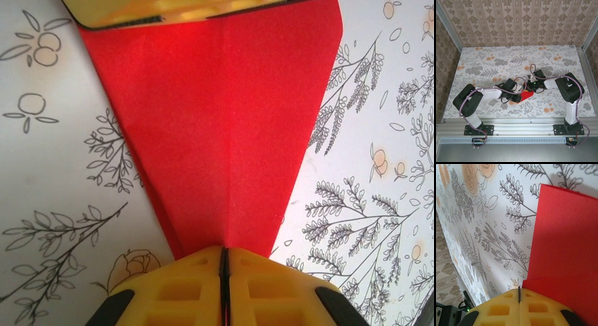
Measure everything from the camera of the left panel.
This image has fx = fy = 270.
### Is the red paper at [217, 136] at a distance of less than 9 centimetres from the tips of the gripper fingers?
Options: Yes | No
Yes

